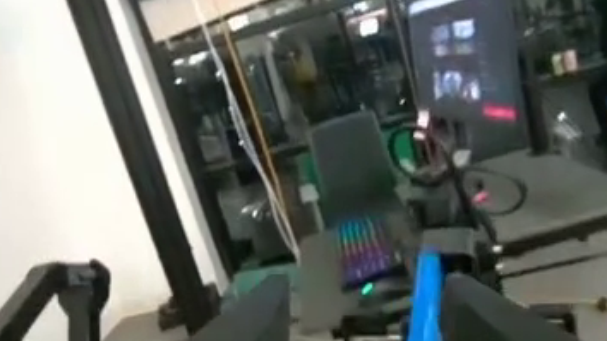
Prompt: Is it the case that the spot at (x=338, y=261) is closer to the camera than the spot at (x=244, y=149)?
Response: Yes

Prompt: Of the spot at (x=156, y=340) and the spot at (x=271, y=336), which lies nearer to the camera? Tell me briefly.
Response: The spot at (x=271, y=336) sits closer.

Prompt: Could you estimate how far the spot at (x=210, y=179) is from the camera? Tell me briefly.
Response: Its depth is about 13.5 feet.

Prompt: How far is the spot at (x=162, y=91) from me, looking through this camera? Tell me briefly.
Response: Depth: 12.9 feet.

